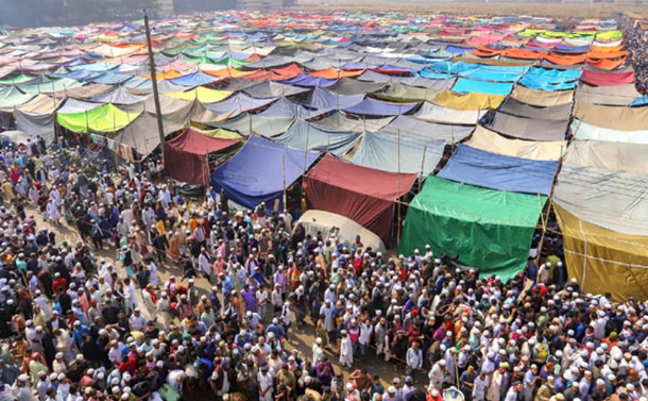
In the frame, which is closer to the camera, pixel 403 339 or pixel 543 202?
pixel 403 339

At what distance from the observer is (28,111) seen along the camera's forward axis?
2089 cm

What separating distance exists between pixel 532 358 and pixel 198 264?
7.94 meters

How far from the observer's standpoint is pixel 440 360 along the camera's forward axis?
24.9 ft

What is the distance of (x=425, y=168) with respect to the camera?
13414 millimetres

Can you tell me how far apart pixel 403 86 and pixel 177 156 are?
12.4 meters

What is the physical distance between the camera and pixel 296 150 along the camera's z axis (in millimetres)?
14266

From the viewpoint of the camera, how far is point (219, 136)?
16.4 metres

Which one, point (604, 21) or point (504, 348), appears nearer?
point (504, 348)

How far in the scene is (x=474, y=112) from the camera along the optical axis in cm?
1795

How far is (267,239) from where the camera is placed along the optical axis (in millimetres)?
11289

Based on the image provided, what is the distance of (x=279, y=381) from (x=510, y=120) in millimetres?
14208

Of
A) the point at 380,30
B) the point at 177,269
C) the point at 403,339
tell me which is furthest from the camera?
the point at 380,30

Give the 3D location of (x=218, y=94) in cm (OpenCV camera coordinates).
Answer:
(-540, -543, 2262)

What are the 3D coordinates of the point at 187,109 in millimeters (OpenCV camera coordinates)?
(-5914, -3958, 19188)

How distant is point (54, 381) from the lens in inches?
268

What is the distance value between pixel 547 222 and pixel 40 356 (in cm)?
1116

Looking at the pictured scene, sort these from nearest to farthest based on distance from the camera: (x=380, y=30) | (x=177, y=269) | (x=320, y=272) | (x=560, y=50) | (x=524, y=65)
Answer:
(x=320, y=272) < (x=177, y=269) < (x=524, y=65) < (x=560, y=50) < (x=380, y=30)

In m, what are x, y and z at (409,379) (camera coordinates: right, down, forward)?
(1.29, 2.70, 6.70)

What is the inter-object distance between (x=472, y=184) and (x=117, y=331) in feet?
30.8

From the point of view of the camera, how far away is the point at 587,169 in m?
12.1

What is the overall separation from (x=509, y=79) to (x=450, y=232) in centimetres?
1729

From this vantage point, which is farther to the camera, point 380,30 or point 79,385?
point 380,30
